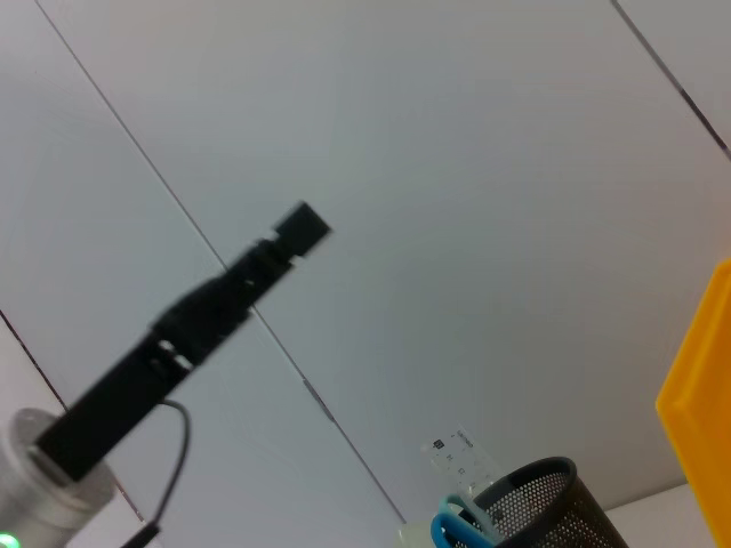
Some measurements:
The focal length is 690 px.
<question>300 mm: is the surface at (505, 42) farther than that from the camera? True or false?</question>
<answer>True.</answer>
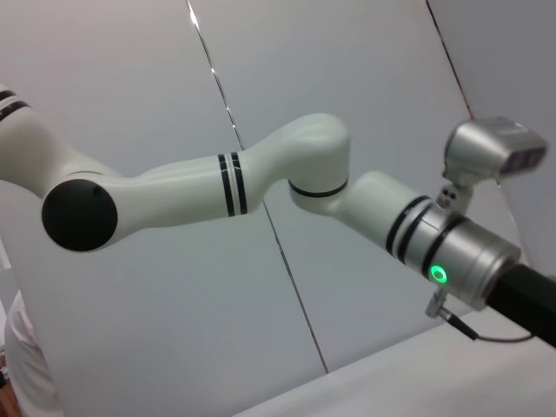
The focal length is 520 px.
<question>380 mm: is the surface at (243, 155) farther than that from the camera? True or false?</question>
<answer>True.</answer>
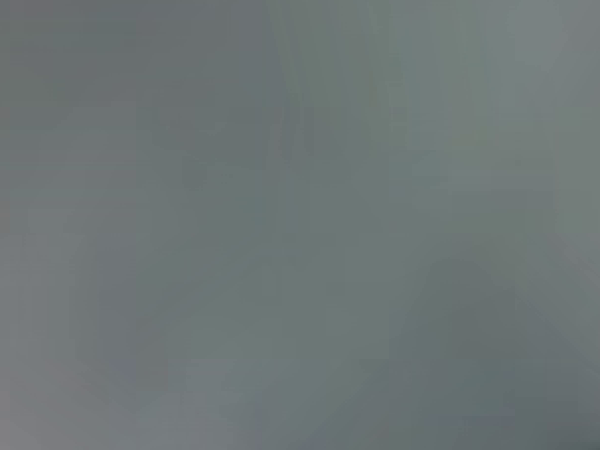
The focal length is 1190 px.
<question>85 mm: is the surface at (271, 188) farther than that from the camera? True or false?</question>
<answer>True.</answer>
